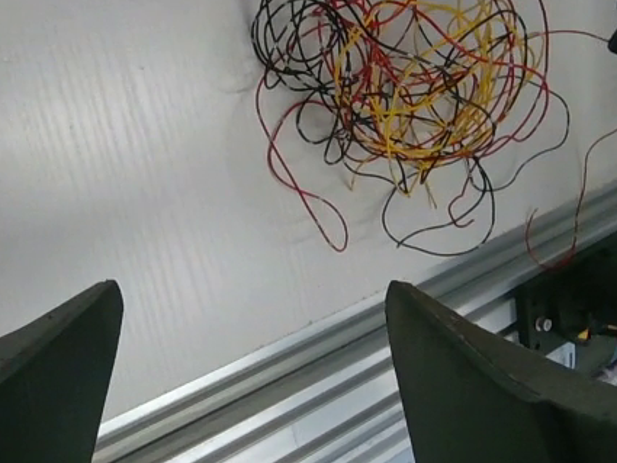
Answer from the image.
From the camera, how far is the point at (437, 92)? Use a full sentence.
Relative to the camera, the point at (437, 92) sits at a depth of 15.1 inches.

how much behind the point at (559, 399) is the point at (185, 52)
Use a full sentence.
Subtracting the depth of the point at (559, 399) from that of the point at (185, 52) gives 8.4 inches.

Quick sanity check: the point at (129, 199) more than 17 inches out from the camera? True or false?
False.

Tell me the distance from the camera to the point at (262, 23). Use a full sentence.
The distance between the lens and the point at (262, 23) is 12.3 inches.

